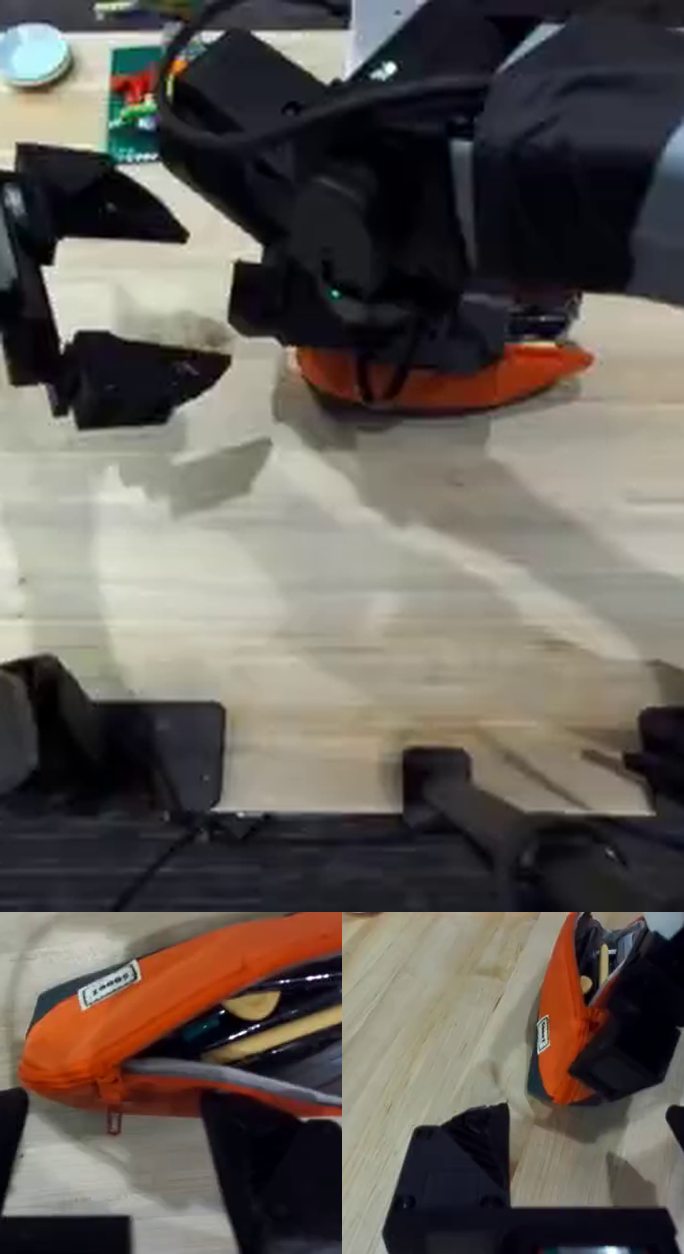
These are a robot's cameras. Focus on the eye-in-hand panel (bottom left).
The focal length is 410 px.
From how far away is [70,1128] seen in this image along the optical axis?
28.5 centimetres

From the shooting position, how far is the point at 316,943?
16.8 centimetres

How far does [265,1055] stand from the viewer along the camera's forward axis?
0.809 ft

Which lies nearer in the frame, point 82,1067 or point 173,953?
point 82,1067

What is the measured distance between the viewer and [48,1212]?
0.303 m

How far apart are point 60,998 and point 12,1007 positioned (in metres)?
0.047

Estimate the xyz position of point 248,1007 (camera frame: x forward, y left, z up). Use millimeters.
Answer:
(228, -41, 41)

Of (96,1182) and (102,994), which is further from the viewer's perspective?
(96,1182)

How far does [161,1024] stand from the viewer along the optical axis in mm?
177

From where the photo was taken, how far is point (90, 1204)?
11.95 inches

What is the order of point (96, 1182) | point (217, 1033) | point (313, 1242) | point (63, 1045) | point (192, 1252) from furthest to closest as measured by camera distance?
point (192, 1252) → point (96, 1182) → point (217, 1033) → point (63, 1045) → point (313, 1242)

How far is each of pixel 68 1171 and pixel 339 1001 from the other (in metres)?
0.208

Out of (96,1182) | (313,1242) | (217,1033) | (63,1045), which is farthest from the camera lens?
(96,1182)

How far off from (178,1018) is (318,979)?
97mm

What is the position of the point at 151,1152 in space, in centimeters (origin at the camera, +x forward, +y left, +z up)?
(29.5, 1.5, -5.0)

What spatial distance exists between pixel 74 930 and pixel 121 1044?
0.116 m

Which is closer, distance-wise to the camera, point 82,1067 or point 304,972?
point 82,1067

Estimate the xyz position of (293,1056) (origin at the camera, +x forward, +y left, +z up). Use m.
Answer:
(0.252, -0.071, 0.016)

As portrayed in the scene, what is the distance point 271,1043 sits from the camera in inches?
9.26

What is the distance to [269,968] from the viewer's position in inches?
6.60

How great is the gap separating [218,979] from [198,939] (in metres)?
0.052

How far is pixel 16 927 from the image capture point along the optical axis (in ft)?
0.798

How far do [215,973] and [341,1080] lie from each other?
0.338ft
